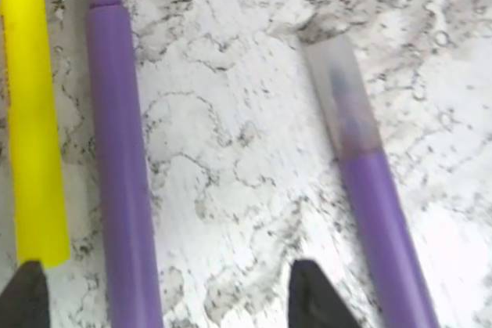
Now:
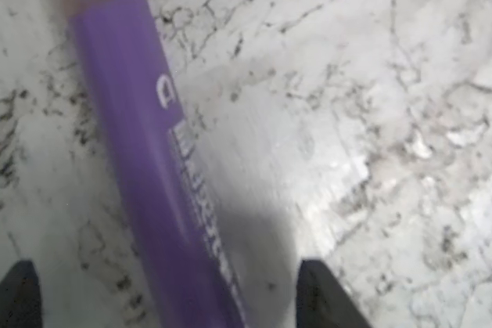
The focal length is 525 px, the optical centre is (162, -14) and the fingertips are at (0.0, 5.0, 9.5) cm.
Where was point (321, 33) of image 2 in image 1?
[471, 173]
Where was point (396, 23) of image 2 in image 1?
out of view
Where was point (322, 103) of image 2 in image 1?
[473, 216]
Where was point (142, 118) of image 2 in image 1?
[389, 223]
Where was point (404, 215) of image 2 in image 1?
out of view
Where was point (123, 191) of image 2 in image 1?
[369, 264]
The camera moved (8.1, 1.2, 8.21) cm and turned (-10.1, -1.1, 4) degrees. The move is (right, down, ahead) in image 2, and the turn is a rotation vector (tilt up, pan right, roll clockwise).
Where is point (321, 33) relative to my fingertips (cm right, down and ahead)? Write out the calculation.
Match in image 1: (471, 173)
Lens distortion: small
Without the rotation = (471, 173) rotated by (10.1, 1.1, -4) degrees = (480, 54)
Disparity in x = 480 - 321 = 159 px
Pixels from centre = 480 - 162 = 318 px
Depth = (focal length × move right - pixels from centre × move ahead) / disparity = (525 × 8.1 - 318 × 8.21) / 159 = (4252.5 - 2610.78) / 159 = 1641.72 / 159 = 10.3 cm
Right of the camera = (x - centre x) × depth / focal length = (321 - 162) × 10.3 / 525 = 3.1 cm
Down from the camera = (y - centre y) × depth / focal length = (33 - (-14)) × 10.3 / 525 = 0.9 cm
From the fingertips = (right, down, depth) - fingertips = (3.1, 0.9, 10.3) - (0.0, 5.0, 9.5) = (3.1, -4.1, 0.8) cm
Would the fingertips close on that exact spot? no
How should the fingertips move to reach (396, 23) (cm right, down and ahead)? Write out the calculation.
Match in image 1: out of view, so can't triangulate
Depth ≈ 10.4 cm
Right of the camera = (x - centre x) × depth / focal length = (396 - 162) × 10.4 / 525 = 4.6 cm
Down from the camera = (y - centre y) × depth / focal length = (23 - (-14)) × 10.4 / 525 = 0.7 cm
From the fingertips = (right, down, depth) - fingertips = (4.6, 0.7, 10.4) - (0.0, 5.0, 9.5) = (4.6, -4.3, 0.9) cm
Would the fingertips close on that exact spot? no
